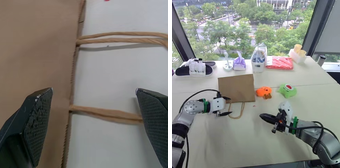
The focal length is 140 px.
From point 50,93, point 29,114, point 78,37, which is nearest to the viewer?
point 29,114

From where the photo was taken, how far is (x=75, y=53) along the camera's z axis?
0.488 feet

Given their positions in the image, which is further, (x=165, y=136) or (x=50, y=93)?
(x=50, y=93)

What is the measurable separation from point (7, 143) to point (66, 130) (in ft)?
0.227

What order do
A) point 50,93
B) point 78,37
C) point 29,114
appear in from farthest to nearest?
point 78,37 → point 50,93 → point 29,114

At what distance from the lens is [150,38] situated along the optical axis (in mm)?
117

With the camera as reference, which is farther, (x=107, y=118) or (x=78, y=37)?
(x=78, y=37)

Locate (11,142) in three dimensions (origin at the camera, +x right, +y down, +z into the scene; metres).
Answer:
(-0.030, 0.024, 0.056)

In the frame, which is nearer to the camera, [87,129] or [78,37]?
[87,129]

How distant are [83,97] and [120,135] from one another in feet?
0.145

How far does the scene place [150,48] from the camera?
11.6 cm

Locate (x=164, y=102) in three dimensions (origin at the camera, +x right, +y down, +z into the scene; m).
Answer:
(0.042, 0.010, 0.073)

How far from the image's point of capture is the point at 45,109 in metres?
0.083

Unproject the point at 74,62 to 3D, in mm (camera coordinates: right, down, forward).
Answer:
(-10, -22, 145)

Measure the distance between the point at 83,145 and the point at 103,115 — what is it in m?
0.029

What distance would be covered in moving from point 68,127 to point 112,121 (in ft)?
0.131

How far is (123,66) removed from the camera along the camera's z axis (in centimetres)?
12.1

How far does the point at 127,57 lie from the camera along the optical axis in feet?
0.399

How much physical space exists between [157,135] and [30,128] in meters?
0.067

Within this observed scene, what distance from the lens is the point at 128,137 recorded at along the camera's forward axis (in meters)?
0.100

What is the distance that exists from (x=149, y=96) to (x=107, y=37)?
0.077 m

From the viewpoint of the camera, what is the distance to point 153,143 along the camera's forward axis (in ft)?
0.262

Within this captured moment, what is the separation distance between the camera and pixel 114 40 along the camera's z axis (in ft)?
0.434
